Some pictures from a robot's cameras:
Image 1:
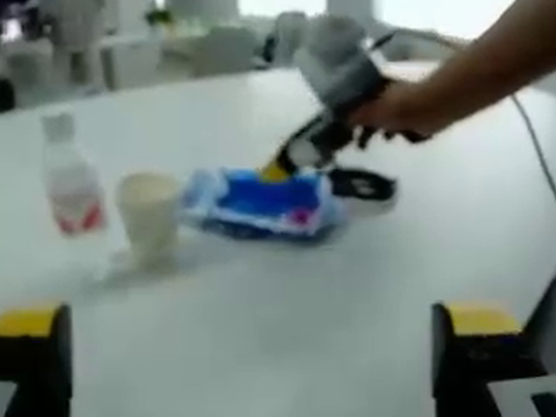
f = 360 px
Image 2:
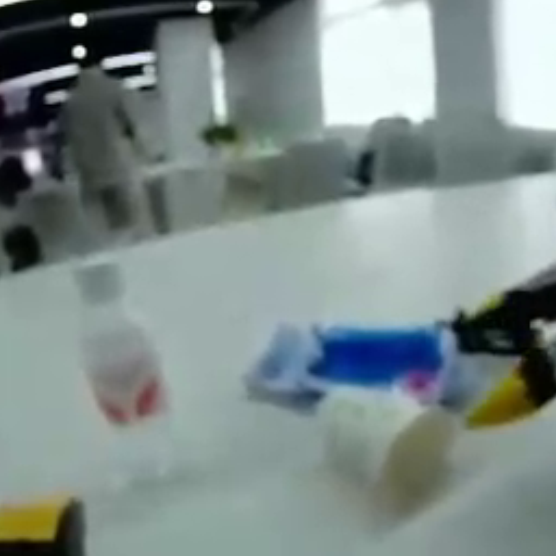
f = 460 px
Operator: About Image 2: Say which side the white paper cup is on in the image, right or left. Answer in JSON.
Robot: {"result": "right"}
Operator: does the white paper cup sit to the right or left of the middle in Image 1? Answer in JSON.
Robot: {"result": "left"}
